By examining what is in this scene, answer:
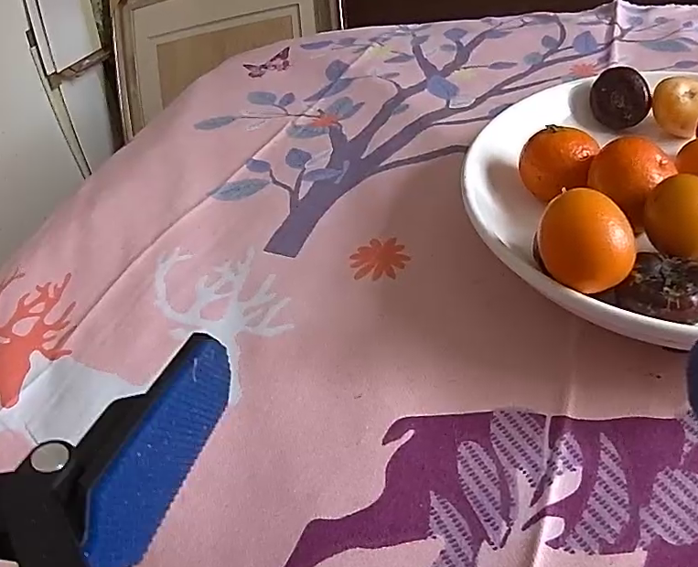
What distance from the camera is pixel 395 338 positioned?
0.253m

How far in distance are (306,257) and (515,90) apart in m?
0.248

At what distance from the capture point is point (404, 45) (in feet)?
1.807

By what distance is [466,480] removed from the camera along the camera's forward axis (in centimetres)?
19.2

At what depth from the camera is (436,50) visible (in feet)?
1.729

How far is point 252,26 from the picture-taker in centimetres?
118.9

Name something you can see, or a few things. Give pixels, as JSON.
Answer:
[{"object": "white bowl", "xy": [493, 213]}]

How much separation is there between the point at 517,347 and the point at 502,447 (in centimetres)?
5.0

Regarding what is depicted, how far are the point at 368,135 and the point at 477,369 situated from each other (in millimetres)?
240

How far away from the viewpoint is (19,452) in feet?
0.769

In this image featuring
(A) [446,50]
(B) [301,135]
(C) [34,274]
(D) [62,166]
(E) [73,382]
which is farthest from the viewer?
(D) [62,166]

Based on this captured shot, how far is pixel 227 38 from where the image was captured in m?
1.220

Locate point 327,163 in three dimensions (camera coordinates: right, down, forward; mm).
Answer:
(-17, -85, 396)

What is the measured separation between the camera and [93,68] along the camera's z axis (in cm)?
134.1

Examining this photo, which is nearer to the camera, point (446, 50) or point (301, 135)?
point (301, 135)

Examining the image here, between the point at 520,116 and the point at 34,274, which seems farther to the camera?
the point at 34,274

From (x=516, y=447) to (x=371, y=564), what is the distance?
0.223 feet

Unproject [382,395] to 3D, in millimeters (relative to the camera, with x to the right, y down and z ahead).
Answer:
(13, 47, 231)
